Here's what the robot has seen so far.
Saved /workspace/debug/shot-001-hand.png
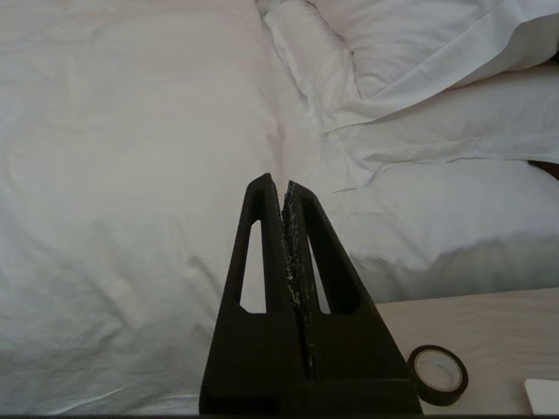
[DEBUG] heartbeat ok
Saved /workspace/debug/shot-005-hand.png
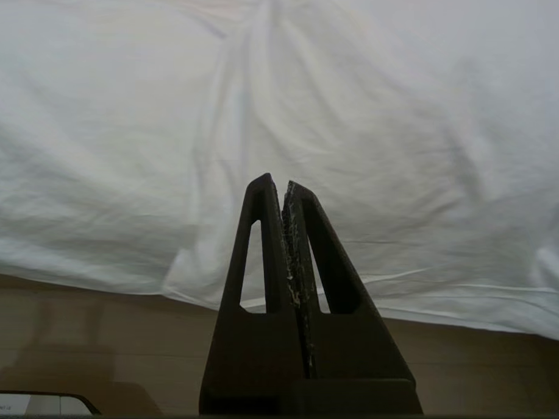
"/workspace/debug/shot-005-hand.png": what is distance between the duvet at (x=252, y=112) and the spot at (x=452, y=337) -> roughly 72.3 cm
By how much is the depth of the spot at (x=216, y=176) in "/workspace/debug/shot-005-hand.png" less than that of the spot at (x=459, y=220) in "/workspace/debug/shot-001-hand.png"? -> 16.8 cm
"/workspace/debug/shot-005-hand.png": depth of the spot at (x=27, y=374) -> roughly 69.9 cm
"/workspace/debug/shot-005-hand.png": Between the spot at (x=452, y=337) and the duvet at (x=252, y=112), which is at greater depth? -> the spot at (x=452, y=337)
